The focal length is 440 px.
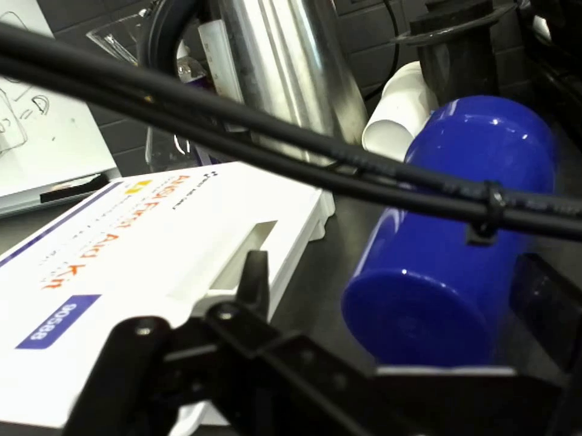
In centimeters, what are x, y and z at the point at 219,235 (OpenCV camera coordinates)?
(-4.4, 1.1, 27.8)

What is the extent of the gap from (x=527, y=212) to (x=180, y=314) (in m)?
0.156

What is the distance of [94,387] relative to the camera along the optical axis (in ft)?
0.290

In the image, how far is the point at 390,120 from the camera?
0.419m

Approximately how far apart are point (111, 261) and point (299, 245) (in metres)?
0.109

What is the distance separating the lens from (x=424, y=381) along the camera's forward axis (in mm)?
91

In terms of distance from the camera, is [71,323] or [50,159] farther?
[50,159]

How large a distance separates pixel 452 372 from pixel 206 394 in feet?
0.202

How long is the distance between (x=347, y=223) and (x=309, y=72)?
161 mm

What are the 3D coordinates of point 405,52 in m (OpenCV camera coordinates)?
(0.145, -0.210, 0.557)

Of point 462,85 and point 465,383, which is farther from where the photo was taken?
point 462,85

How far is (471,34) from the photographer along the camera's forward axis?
353mm

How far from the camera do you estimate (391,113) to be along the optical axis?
16.64 inches

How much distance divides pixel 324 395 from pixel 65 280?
0.212 metres

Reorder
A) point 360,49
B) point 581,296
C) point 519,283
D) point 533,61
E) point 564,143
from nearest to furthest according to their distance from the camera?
point 581,296
point 519,283
point 564,143
point 533,61
point 360,49

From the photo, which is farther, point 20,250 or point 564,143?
point 564,143

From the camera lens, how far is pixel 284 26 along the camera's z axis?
0.417 metres

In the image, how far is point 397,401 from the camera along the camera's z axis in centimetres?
7.5

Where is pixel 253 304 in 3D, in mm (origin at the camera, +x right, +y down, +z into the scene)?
(-10, 24, 123)

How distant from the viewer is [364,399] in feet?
0.251

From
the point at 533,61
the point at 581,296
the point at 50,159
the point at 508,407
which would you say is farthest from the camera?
the point at 50,159

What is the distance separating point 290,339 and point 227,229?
0.195 m

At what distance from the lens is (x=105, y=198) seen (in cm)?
36.8
